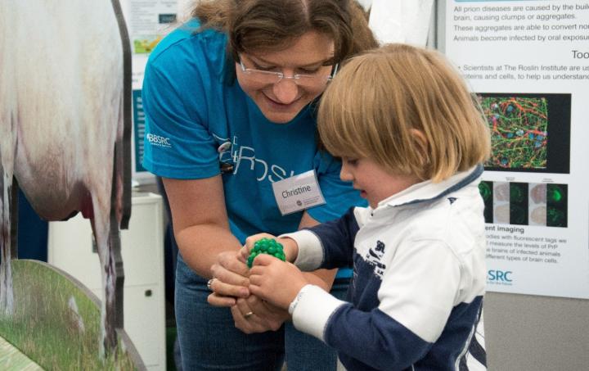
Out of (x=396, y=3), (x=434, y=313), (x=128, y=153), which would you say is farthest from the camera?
(x=396, y=3)

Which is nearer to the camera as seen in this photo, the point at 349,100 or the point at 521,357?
the point at 349,100

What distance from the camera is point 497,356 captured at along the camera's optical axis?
2.72 metres

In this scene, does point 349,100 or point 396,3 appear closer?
point 349,100

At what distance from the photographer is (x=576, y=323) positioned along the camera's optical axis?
2584 mm

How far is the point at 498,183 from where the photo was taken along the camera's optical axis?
2566 mm

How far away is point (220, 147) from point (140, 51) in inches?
85.6

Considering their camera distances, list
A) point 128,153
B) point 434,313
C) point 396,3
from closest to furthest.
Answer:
point 128,153 → point 434,313 → point 396,3

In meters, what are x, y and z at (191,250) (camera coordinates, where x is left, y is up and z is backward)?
(0.19, -0.12, -1.54)

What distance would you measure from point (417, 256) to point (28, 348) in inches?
21.3

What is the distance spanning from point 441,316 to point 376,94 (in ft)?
1.02

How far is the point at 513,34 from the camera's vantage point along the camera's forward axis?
2.48 meters

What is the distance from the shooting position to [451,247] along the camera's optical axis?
1051 millimetres

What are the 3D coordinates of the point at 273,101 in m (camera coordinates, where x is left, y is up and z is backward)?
(0.04, 0.14, -1.38)

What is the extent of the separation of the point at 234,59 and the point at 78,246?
2.15 feet

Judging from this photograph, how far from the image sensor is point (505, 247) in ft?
8.56

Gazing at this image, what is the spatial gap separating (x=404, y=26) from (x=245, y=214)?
99 cm

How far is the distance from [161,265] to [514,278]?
1.36 metres

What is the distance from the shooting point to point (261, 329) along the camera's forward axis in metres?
1.34

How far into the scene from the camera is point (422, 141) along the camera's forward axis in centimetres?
110

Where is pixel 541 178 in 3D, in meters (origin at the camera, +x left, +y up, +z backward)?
(-0.76, 0.02, -2.52)

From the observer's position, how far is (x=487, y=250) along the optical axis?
2637 mm
